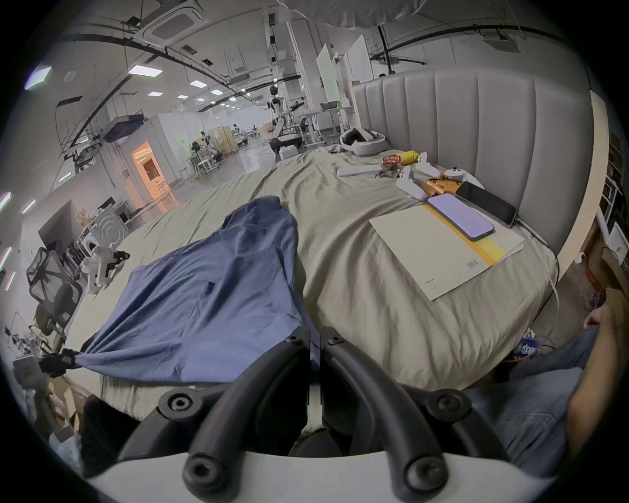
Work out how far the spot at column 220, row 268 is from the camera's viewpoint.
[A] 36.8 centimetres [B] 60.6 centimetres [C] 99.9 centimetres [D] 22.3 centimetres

[A] 36.8 centimetres

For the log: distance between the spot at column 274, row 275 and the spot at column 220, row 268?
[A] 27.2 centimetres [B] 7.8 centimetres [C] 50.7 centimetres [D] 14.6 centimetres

[D] 14.6 centimetres

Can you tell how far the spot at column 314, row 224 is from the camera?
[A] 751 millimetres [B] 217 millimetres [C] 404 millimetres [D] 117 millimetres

[C] 404 millimetres

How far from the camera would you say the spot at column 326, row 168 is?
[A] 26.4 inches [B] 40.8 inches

[A] 26.4 inches

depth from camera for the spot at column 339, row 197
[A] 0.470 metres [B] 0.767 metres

[A] 0.470 metres

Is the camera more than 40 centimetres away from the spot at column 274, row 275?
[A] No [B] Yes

[A] No

